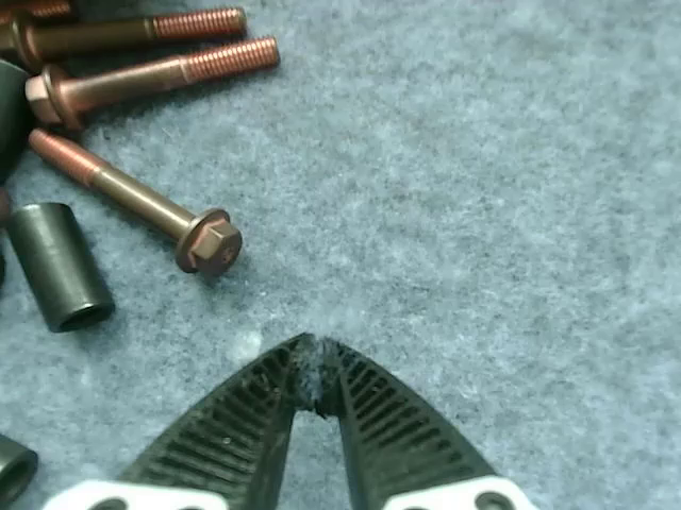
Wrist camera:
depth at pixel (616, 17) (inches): 5.9
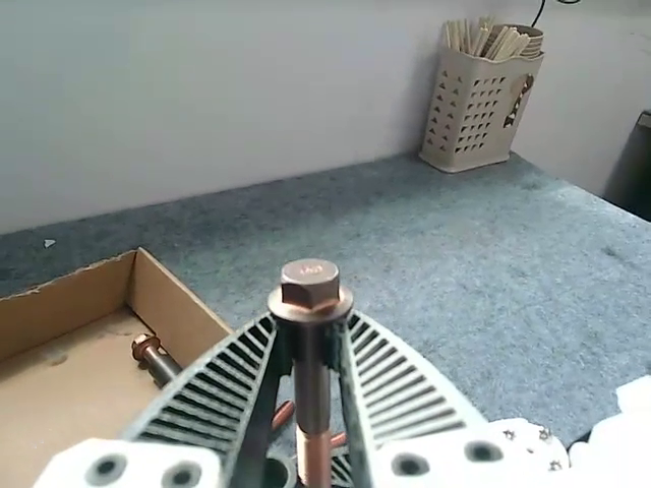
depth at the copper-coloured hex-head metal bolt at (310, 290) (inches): 4.5
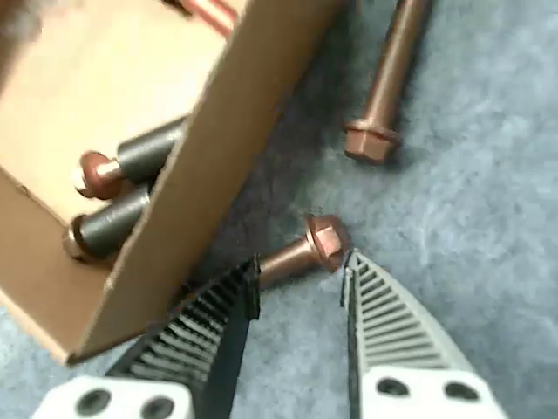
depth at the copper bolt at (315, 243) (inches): 5.2
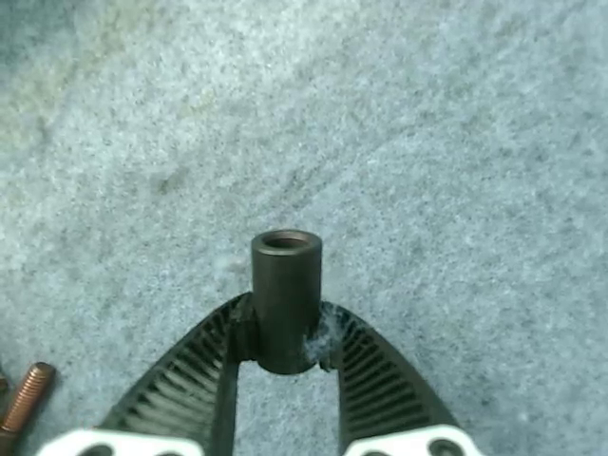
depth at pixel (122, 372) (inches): 6.8
